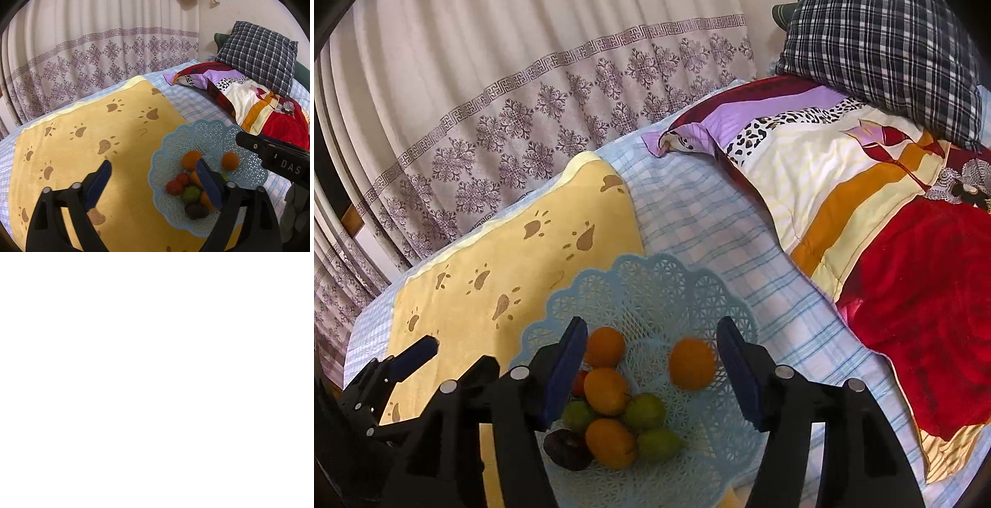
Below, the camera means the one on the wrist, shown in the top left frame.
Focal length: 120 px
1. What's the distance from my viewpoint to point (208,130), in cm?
22.8 cm
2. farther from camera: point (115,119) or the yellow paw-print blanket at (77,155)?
point (115,119)
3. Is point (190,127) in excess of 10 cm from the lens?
yes
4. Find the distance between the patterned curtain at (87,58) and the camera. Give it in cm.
52.7 cm
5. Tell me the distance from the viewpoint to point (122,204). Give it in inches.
6.9 in
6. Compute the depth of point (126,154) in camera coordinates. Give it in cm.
24.8 cm
